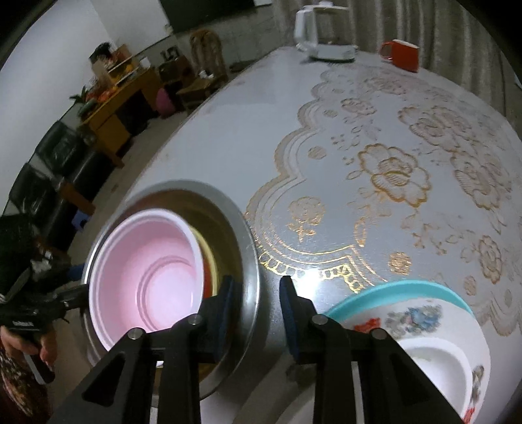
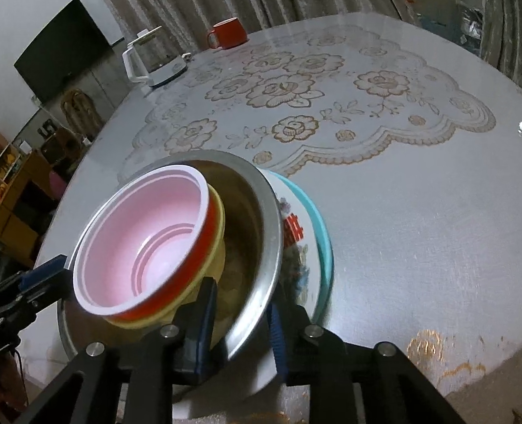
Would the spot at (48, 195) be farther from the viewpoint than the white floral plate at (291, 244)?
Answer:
yes
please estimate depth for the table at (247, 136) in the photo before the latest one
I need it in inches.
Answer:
9.7
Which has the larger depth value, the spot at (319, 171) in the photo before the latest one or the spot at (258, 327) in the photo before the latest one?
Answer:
spot at (319, 171) in the photo before the latest one
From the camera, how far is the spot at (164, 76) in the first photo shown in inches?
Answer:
69.8
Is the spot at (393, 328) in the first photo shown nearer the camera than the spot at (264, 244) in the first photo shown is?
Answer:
yes
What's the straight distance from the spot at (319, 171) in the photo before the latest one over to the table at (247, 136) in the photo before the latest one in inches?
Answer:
4.4
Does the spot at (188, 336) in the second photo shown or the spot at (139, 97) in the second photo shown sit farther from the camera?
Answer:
spot at (139, 97) in the second photo shown
